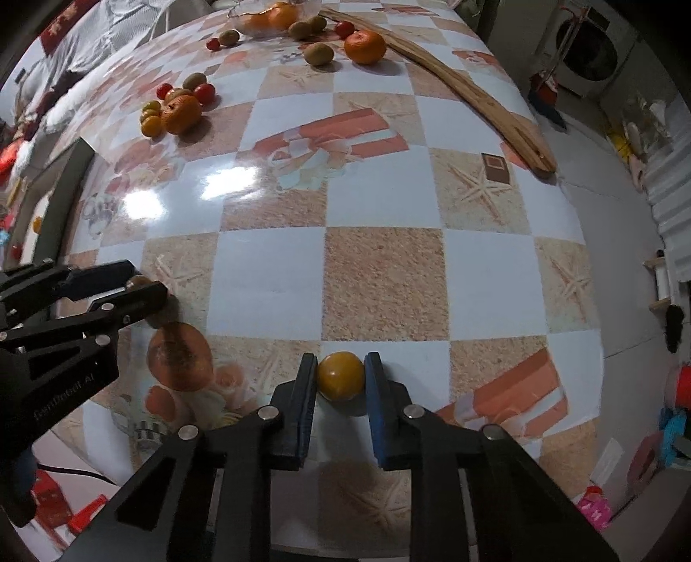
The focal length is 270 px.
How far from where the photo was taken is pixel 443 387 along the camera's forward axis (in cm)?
12.3

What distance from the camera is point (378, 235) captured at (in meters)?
0.143

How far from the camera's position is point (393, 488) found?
0.362 ft

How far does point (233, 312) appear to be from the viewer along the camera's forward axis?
0.139m

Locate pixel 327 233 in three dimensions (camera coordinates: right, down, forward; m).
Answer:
(-0.006, -0.034, 0.145)

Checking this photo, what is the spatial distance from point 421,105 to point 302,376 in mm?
207

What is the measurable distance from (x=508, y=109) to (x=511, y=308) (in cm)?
18.6

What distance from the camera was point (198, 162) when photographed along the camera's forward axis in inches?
6.39

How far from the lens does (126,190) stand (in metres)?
0.165

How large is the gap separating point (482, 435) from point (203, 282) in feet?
0.510

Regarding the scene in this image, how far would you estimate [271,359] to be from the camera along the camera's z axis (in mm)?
132

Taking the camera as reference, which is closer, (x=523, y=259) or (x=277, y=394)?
(x=277, y=394)

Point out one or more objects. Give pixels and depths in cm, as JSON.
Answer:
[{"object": "long wooden stick", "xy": [470, 100], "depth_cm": 15.2}, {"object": "small yellow tomato", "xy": [340, 376], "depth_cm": 11.1}]

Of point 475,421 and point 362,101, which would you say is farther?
point 362,101

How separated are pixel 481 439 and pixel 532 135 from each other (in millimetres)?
238

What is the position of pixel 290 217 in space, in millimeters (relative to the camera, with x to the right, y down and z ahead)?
(-28, -45, 148)

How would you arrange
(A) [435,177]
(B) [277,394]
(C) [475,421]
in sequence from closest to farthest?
(B) [277,394], (C) [475,421], (A) [435,177]

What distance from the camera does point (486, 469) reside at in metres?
0.054
